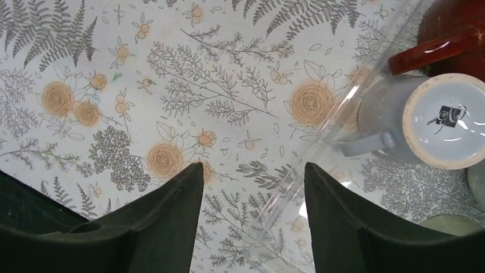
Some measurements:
[request] Relative to the gripper, is the mug at 464,36 on the left?
[a] No [b] Yes
[reply] [a] No
[request] Distance the end effector must still advance to draw even with the mug at 464,36?
[a] 0.122 m [b] 0.203 m [c] 0.338 m [d] 0.564 m
[reply] [a] 0.122 m
